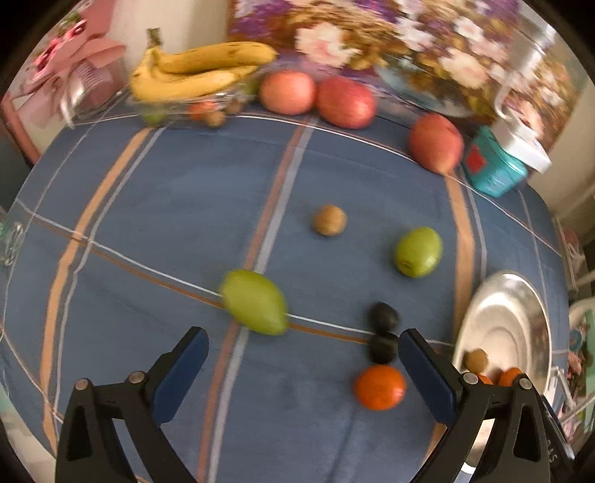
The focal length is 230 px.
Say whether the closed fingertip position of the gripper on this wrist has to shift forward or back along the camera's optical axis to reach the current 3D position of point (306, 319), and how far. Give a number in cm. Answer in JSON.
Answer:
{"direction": "forward", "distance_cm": 3.9}

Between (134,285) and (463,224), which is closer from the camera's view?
(134,285)

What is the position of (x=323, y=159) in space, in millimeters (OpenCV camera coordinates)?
(24, -107, 224)

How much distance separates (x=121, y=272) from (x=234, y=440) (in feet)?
0.566

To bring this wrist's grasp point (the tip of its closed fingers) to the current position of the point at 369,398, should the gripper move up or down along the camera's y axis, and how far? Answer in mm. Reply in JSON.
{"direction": "down", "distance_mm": 59}

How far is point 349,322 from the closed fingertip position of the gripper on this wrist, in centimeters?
5.8

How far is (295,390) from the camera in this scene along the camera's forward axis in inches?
5.89

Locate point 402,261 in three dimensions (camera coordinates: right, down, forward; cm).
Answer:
(8.4, 0.0, 17.6)

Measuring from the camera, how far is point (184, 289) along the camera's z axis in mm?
166

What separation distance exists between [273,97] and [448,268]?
277 millimetres

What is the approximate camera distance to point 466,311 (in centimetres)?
18.3

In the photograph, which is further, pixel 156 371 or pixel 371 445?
pixel 371 445

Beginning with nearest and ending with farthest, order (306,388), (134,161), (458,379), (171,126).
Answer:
1. (458,379)
2. (306,388)
3. (134,161)
4. (171,126)

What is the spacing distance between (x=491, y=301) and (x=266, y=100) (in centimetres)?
35.7

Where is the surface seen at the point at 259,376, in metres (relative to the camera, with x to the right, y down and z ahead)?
(-0.030, 0.085, 0.151)

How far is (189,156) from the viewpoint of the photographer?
0.697ft

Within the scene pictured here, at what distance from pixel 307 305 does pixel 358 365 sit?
0.062 meters

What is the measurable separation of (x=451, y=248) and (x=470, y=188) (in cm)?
13.3

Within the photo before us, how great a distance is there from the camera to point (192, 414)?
0.433 ft

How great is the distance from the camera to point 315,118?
0.254 metres

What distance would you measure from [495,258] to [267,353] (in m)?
0.273

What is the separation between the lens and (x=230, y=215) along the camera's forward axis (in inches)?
7.58

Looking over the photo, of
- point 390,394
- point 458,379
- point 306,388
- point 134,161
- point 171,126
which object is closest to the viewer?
point 458,379

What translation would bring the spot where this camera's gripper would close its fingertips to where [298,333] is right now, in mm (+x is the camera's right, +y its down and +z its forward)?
(-1, 20, 34)

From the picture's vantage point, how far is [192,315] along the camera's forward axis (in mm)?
160

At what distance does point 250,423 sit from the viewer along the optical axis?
13.6cm
